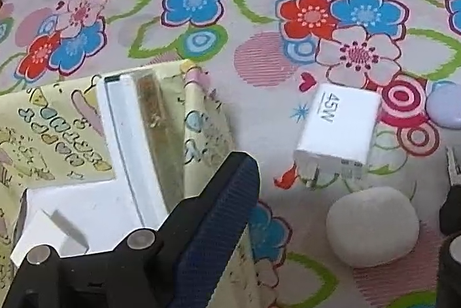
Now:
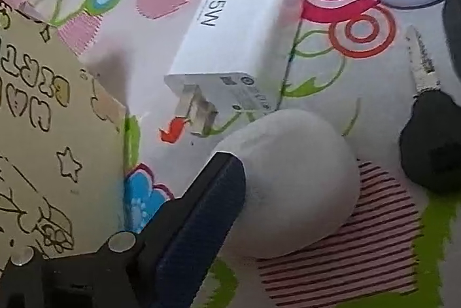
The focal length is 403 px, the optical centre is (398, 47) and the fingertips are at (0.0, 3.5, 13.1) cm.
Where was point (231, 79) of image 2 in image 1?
[347, 162]
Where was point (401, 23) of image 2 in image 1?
[442, 137]
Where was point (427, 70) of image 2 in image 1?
[457, 172]
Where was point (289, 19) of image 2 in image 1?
[374, 123]
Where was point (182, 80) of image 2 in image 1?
[310, 155]
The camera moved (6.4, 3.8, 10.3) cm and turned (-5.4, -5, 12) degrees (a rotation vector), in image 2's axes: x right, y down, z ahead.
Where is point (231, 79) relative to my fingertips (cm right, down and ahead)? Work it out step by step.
In image 1: (347, 162)
Lens distortion: significant, but it mostly cancels in the depth
With the camera's turn undone = (347, 162) rotated by (5.4, 5, -12) degrees = (403, 126)
Shift in x = 403 - 231 = 172 px
Pixels from centre = 403 - 398 = 5 px
Depth = (focal length * move right - pixels from centre * move ahead) / shift = (403 * 6.4 - 5 * 10.3) / 172 = (2579.2 - 51.5) / 172 = 2527.7 / 172 = 14.7 cm
Right of the camera ~ -6.5 cm
Down from the camera ~ 1.2 cm
From the fingertips = (right, down, depth) - fingertips = (-6.5, 1.2, 14.7) - (0.0, 3.5, 13.1) = (-6.5, -2.3, 1.6) cm
If I closed now, would that point be between the fingertips? no
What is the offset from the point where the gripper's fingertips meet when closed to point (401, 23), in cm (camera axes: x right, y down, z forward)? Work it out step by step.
In image 1: (442, 137)
Lens distortion: small
With the camera's turn undone = (442, 137) rotated by (5.4, 5, -12) degrees = (491, 84)
Shift in x = 491 - 401 = 90 px
Pixels from centre = 491 - 398 = 93 px
Depth = (focal length * move right - pixels from centre * move ahead) / shift = (403 * 6.4 - 93 * 10.3) / 90 = (2579.2 - 957.9) / 90 = 1621.3 / 90 = 18.0 cm
Right of the camera = (x - centre x) * depth / focal length = (401 - 398) * 18.0 / 403 = 0.1 cm
Down from the camera = (y - centre y) * depth / focal length = (23 - 47) * 18.0 / 403 = -1.1 cm
From the fingertips = (right, down, depth) - fingertips = (0.1, -1.1, 18.0) - (0.0, 3.5, 13.1) = (0.1, -4.6, 4.9) cm
If I closed now, would that point be between the fingertips? no
